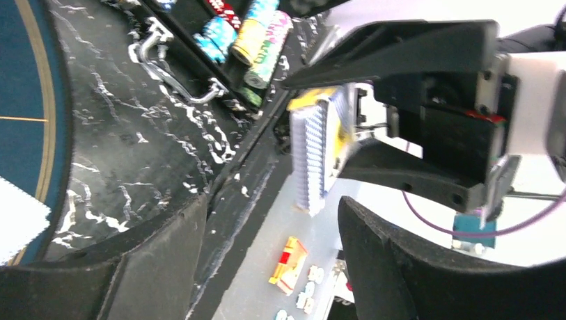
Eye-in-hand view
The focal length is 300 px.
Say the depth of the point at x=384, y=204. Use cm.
112.6 centimeters
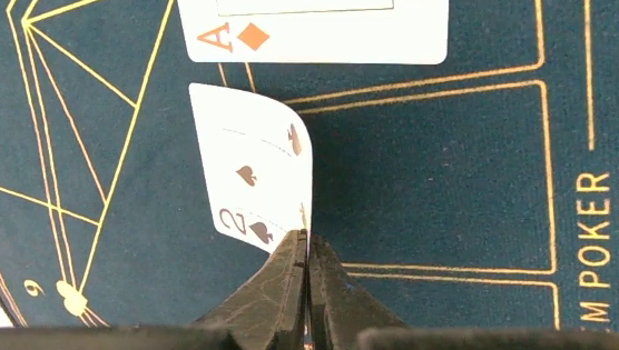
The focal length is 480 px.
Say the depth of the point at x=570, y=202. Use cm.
13.2 centimeters
